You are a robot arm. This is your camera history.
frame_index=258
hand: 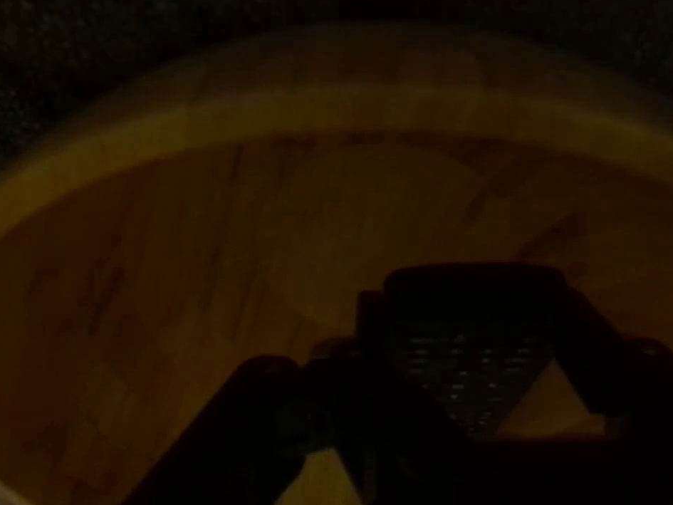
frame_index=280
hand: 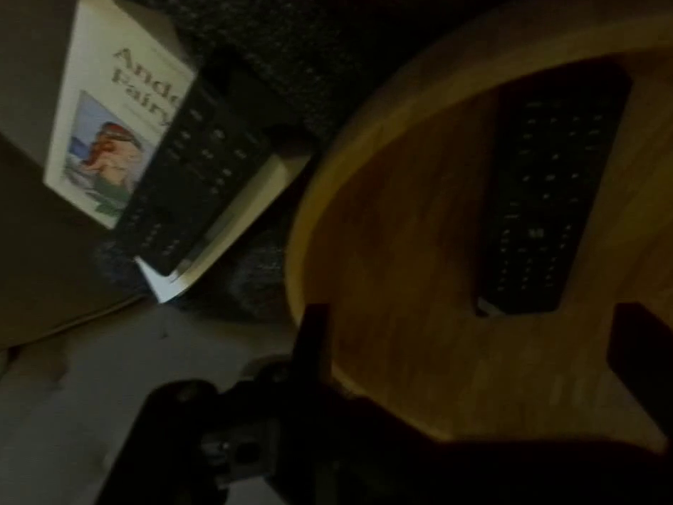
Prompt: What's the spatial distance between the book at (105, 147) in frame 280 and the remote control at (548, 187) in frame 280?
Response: about 246 mm

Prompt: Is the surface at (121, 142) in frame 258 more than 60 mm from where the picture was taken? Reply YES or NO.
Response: YES

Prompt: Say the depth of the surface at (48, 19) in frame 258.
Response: about 151 mm

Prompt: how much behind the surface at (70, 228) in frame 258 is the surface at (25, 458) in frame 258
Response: about 32 mm

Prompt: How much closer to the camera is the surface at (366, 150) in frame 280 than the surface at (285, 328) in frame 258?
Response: 116 mm

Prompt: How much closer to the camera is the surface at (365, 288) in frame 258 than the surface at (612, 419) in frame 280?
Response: 43 mm

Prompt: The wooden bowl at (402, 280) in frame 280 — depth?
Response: about 308 mm

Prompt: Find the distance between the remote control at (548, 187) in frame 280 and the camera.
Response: about 252 mm

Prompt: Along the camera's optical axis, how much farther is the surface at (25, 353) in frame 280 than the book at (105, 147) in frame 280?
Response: about 304 mm

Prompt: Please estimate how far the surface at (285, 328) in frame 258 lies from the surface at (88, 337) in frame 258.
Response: about 95 mm

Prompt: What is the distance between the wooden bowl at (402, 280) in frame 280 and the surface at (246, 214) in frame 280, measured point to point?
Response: about 97 mm

